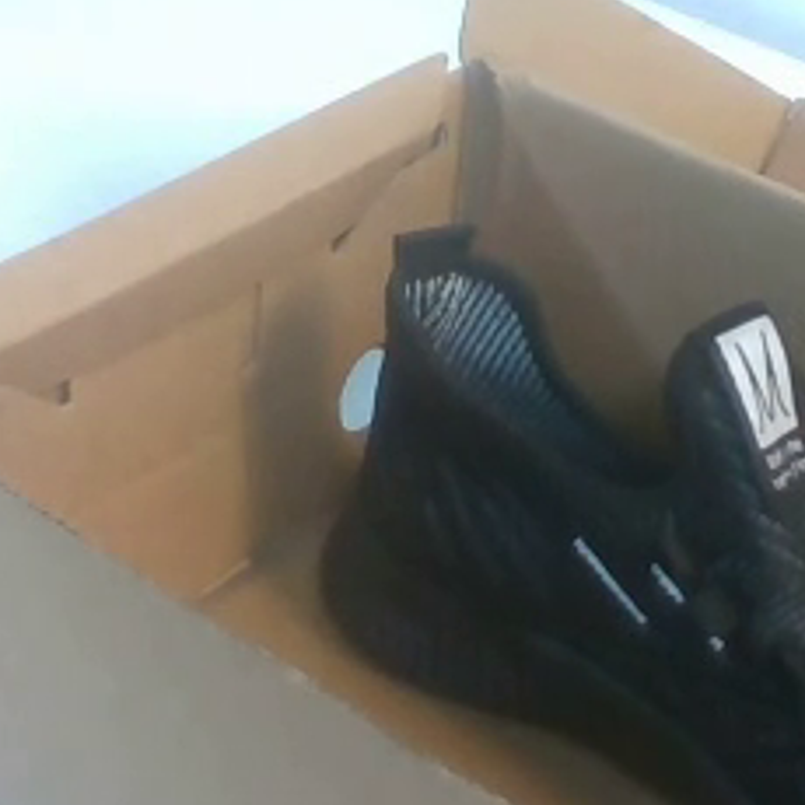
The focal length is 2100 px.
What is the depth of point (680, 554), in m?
0.483
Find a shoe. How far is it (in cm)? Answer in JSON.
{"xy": [722, 610], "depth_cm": 47.7}
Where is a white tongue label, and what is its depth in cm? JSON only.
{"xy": [754, 355], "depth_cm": 48.3}
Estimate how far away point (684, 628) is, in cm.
48.2
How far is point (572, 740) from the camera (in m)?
0.537
